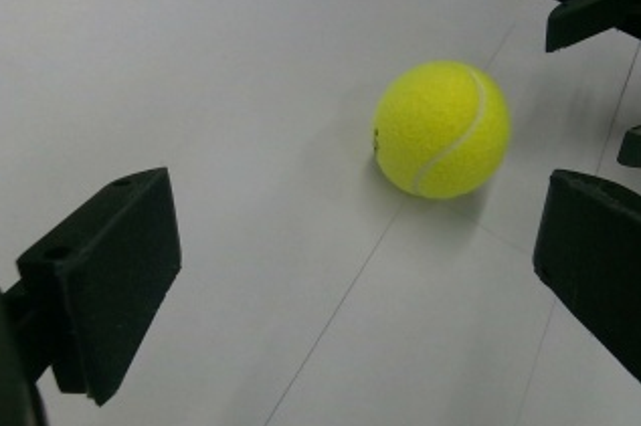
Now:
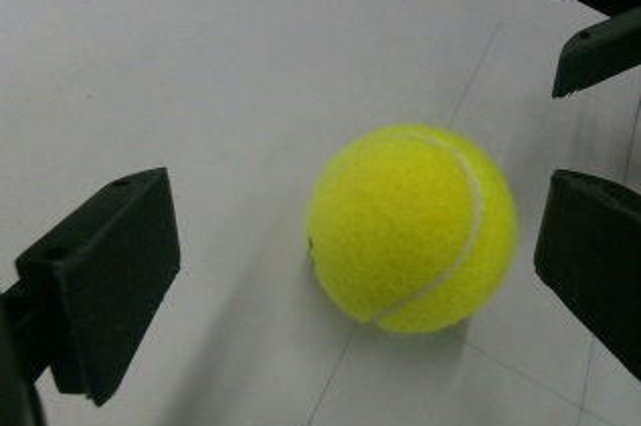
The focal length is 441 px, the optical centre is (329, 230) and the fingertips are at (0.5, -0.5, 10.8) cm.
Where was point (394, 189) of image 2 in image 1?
[431, 87]
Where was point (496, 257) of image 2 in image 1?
[495, 133]
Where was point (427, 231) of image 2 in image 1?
[451, 110]
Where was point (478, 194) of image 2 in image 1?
[483, 93]
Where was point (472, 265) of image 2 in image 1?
[478, 134]
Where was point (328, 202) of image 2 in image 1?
[390, 100]
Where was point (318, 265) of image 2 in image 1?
[381, 145]
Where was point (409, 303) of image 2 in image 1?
[438, 159]
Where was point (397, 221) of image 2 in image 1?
[432, 104]
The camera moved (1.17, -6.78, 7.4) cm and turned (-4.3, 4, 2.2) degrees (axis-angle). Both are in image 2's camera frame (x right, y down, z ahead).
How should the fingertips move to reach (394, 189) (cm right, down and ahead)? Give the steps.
In image 1: (431, 87)
Lens distortion: small
With the camera's turn undone = (431, 87) rotated by (4.3, -4, -2.2) degrees = (395, 48)
Disparity in y = 48 - 189 = -141 px
Pixels from centre = 48 - 230 = -182 px
Depth = (focal length * move down - pixels from centre * move ahead) / disparity = (441 * (-6.78) - (-182) * 7.4) / (-141) = (-2989.98 - (-1346.8)) / (-141) = -1643.18 / (-141) = 11.7 cm
Right of the camera = (x - centre x) * depth / focal length = (394 - 329) * 11.7 / 441 = 1.7 cm
Down from the camera = (y - centre y) * depth / focal length = (189 - 230) * 11.7 / 441 = -1.1 cm
From the fingertips = (right, down, depth) - fingertips = (1.7, -1.1, 11.7) - (0.5, -0.5, 10.8) = (1.2, -0.6, 0.9) cm
Would the fingertips close on that exact spot? maybe
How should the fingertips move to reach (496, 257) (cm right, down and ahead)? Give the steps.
In image 1: (495, 133)
Lens distortion: small
With the camera's turn undone = (495, 133) rotated by (4.3, -4, -2.2) degrees = (459, 95)
Disparity in y = 95 - 257 = -162 px
Pixels from centre = 95 - 230 = -135 px
Depth = (focal length * move down - pixels from centre * move ahead) / disparity = (441 * (-6.78) - (-135) * 7.4) / (-162) = (-2989.98 - (-999)) / (-162) = -1990.98 / (-162) = 12.3 cm
Right of the camera = (x - centre x) * depth / focal length = (496 - 329) * 12.3 / 441 = 4.7 cm
Down from the camera = (y - centre y) * depth / focal length = (257 - 230) * 12.3 / 441 = 0.8 cm
From the fingertips = (right, down, depth) - fingertips = (4.7, 0.8, 12.3) - (0.5, -0.5, 10.8) = (4.2, 1.3, 1.5) cm
Would the fingertips close on that exact spot? maybe
